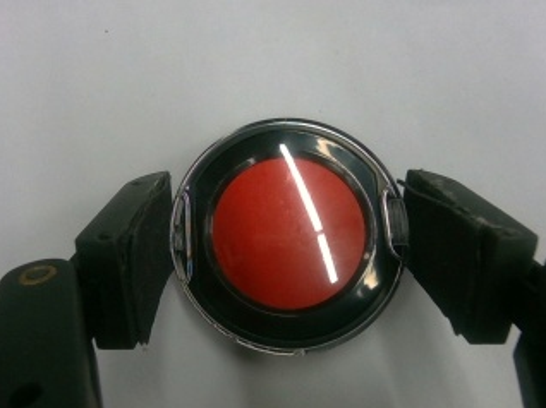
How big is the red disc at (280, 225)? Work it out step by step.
Actual span ≈ 3.4 cm
Endpoints: (234, 179), (342, 287)
Span in the image = sqrt((342 - 234)^2 + (287 - 179)^2) = 153 px
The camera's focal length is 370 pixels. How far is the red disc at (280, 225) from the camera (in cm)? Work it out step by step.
Depth = focal length * actual span / span in the image = 370 * 3.4 / 153 = 8.2 cm
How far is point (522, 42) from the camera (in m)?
0.12
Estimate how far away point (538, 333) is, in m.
0.06
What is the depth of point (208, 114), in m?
0.11
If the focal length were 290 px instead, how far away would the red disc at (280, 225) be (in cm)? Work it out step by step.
Depth = focal length * actual span / span in the image = 290 * 3.4 / 153 = 6.4 cm
